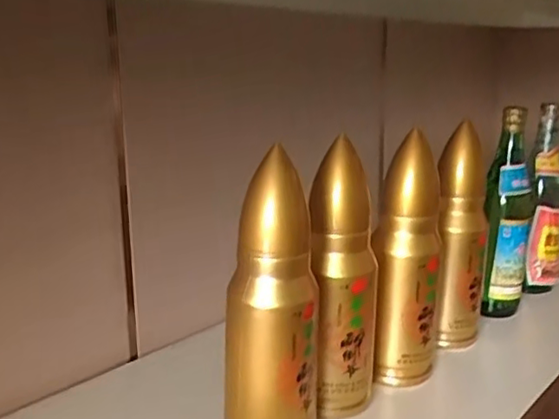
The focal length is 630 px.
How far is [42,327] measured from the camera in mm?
593

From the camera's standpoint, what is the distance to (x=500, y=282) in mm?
764

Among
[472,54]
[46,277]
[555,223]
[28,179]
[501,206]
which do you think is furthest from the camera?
[472,54]

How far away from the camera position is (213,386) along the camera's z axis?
72.2cm

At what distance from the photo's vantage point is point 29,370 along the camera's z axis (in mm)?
618

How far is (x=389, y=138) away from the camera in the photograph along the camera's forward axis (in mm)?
1103

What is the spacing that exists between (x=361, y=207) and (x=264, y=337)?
0.173 meters

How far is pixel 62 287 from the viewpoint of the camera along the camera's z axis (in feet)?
1.869

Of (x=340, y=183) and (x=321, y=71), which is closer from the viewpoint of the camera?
(x=340, y=183)

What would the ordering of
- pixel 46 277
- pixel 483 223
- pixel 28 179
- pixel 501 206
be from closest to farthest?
pixel 28 179, pixel 46 277, pixel 483 223, pixel 501 206

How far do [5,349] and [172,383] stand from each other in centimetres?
18.1

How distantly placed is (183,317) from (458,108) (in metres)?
0.715

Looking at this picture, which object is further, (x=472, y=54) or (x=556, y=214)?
(x=472, y=54)

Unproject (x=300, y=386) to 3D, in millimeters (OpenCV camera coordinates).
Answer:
(16, 136, 485)

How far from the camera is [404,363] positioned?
610mm

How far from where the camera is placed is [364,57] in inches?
36.61

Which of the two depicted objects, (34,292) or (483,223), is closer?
(34,292)

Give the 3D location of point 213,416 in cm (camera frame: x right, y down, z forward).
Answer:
(-7.7, 24.2, 74.1)

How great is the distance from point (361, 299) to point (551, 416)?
242 millimetres

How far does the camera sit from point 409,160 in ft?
1.904

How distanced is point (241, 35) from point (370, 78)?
0.436 meters

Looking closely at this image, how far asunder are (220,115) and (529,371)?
1.875 ft

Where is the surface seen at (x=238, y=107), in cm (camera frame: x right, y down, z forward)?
(-4.7, -11.9, 74.1)
